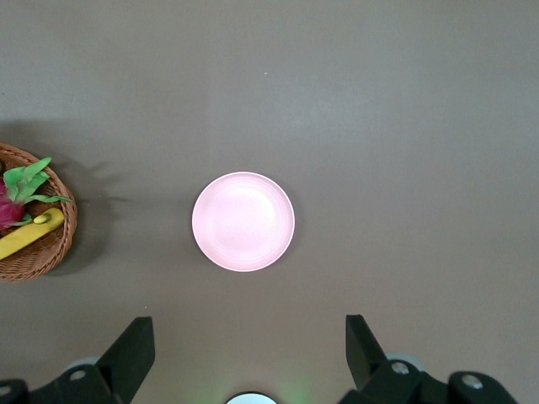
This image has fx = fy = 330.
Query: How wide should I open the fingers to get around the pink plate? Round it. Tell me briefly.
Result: The pink plate has a width of 20 cm.
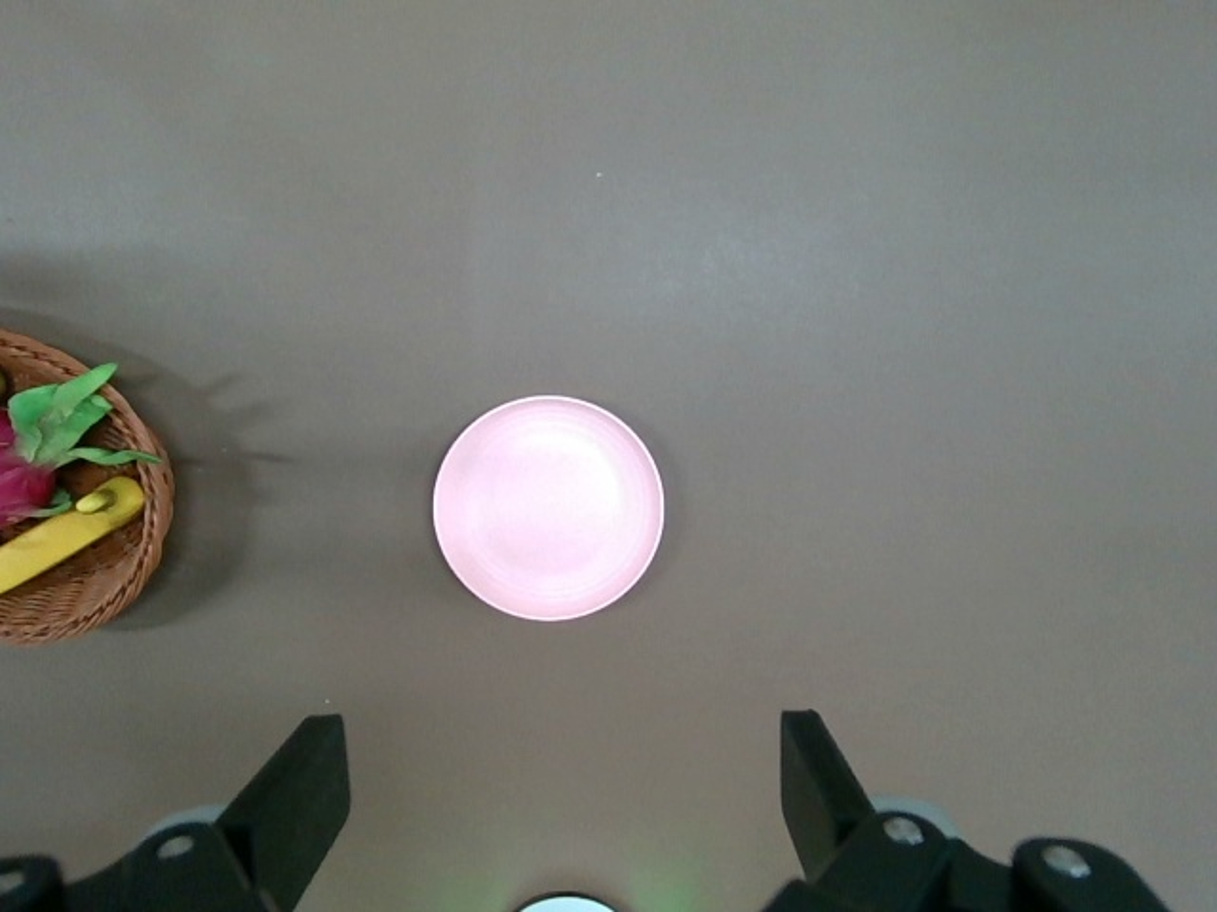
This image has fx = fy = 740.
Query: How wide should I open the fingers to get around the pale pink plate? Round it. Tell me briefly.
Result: The pale pink plate has a width of 20 cm.
